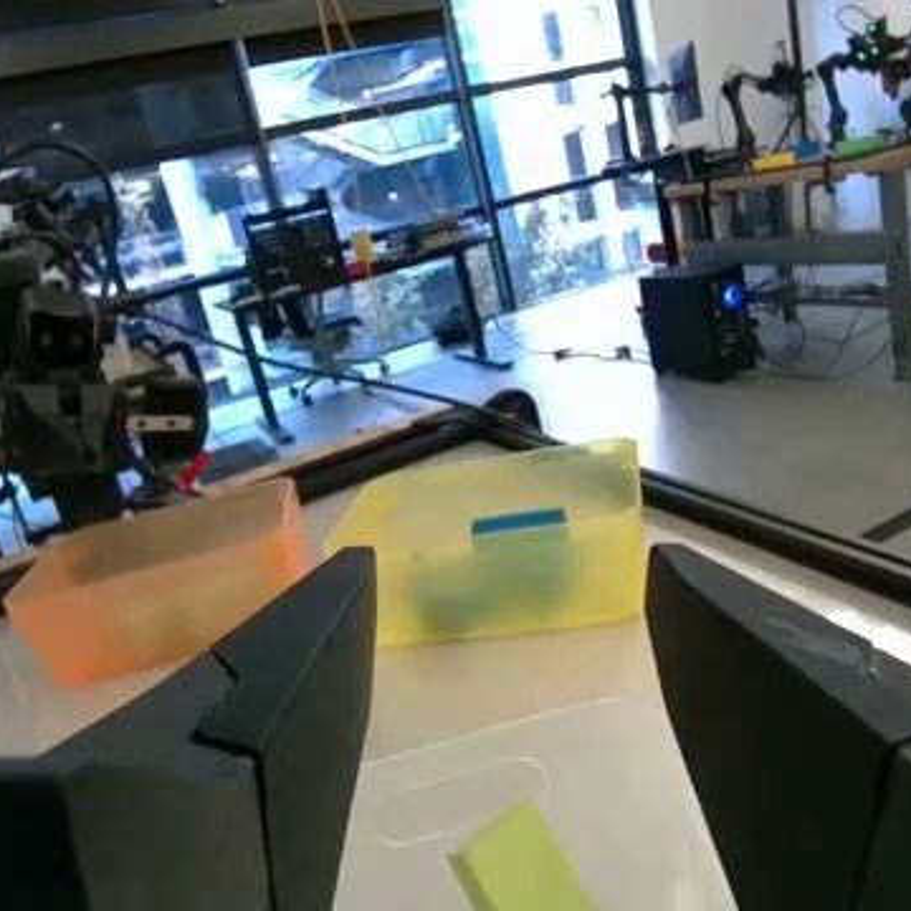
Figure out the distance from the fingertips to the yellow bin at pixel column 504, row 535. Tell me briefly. Estimated at 34.0 cm.
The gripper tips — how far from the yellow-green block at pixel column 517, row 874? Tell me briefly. My estimate: 19.3 cm.
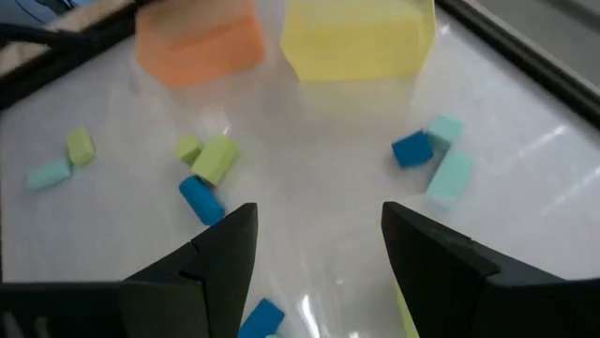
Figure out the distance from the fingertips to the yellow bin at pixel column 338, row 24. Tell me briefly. Estimated at 40.8 cm.
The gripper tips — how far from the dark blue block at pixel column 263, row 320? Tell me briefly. My estimate: 25.1 cm.
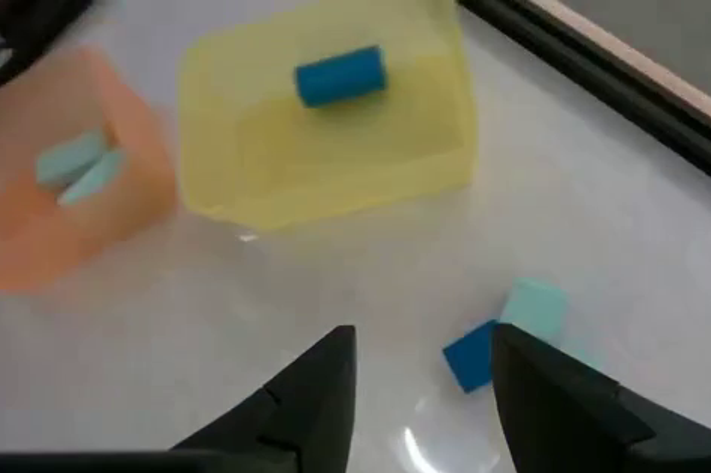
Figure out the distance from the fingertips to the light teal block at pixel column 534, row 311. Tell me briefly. Estimated at 18.2 cm.
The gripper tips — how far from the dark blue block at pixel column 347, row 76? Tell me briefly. My estimate: 28.1 cm.
